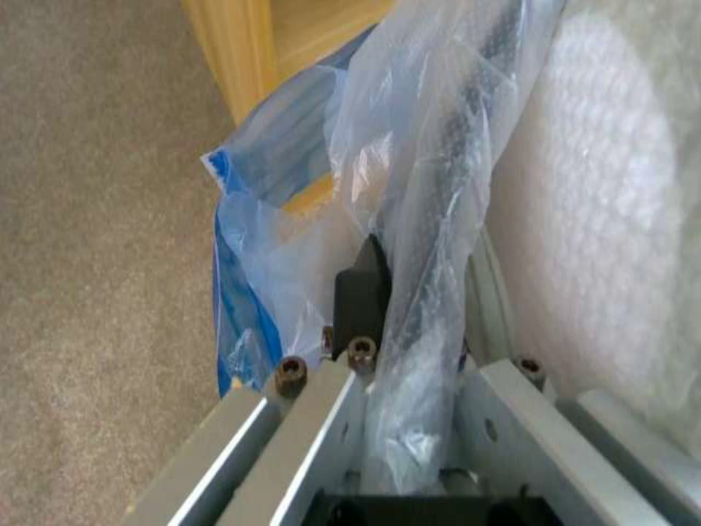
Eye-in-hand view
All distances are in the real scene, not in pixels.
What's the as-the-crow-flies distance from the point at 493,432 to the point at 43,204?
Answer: 598 mm
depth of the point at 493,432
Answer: 84 mm
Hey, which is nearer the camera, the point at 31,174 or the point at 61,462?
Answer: The point at 61,462
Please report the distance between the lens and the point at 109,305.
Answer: 445 mm
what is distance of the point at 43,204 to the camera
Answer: 473 mm
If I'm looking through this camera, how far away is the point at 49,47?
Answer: 545 mm
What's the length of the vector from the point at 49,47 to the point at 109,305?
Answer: 348 mm
